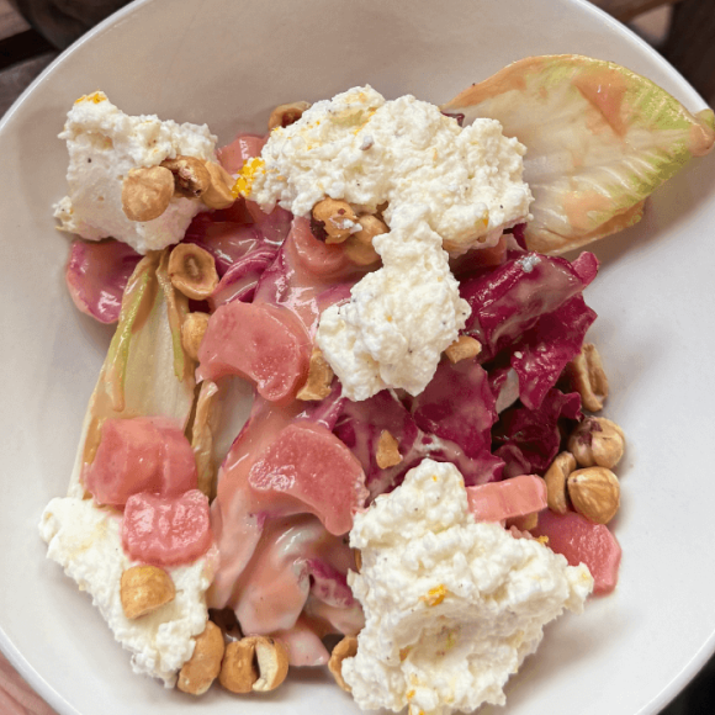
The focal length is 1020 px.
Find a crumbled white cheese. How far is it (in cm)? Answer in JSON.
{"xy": [398, 165], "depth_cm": 24.4}
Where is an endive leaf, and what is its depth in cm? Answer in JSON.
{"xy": [588, 142], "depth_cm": 26.3}
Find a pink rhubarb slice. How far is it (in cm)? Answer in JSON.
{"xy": [311, 475], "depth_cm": 23.9}
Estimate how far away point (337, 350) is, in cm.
23.4
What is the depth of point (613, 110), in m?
0.26
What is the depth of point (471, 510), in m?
0.24
